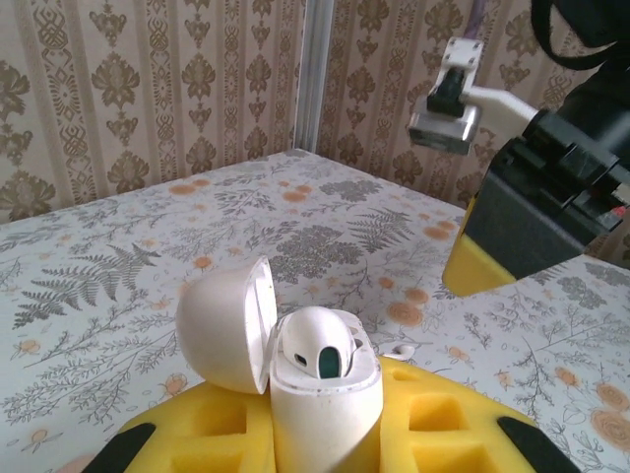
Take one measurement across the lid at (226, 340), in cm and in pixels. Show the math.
Actual size ≈ 2.1 cm
Edges: (226, 270), (226, 388)
Size in pixels = 388 - 270 = 118 px
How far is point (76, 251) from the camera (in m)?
0.444
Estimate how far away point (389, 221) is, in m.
0.613
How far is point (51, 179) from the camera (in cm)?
51.0
